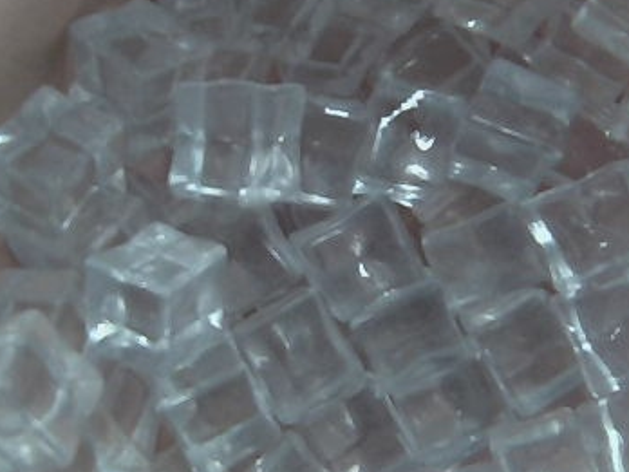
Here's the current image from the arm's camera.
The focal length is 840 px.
Which has the lower depth value, the surface at [28, 188] or the surface at [402, 230]? The surface at [28, 188]
What distance separates the surface at [497, 134] from the camera? 18.4 cm
Distance of the surface at [619, 255] from camera < 8.2 cm? No
